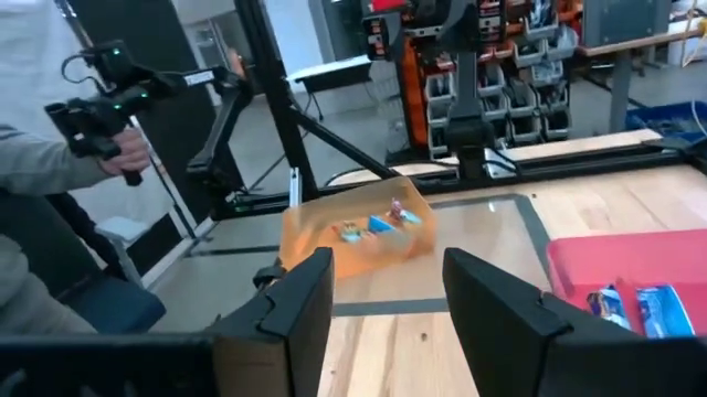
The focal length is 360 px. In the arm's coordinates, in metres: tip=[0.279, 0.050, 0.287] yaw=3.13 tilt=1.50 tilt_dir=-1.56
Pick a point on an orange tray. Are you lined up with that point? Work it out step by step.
Orange tray: pixel (359, 238)
Going straight down, the gripper lands: below the picture
Error right in the picture: about -0.059 m
Error up in the picture: about 0.380 m
Picture right, in the arm's axes = (cos(yaw), sin(yaw)) = (cos(3.13), sin(3.13)) = (-1.000, 0.012)
Picture up, in the arm's axes = (-sin(yaw), cos(yaw)) = (-0.012, -1.000)
Move = error right * picture right + error up * picture up = -0.059 * (-1.000, 0.012) + 0.380 * (-0.012, -1.000) = (0.054, -0.381) m
Goal = tip + move = (0.279, 0.050) + (0.054, -0.381) = (0.333, -0.331) m
Distance to move = sqrt(0.054^2 + (-0.381)^2) = 0.385 m
Lined up (within 0.02 m)? 0.385 >= 0.02, so no
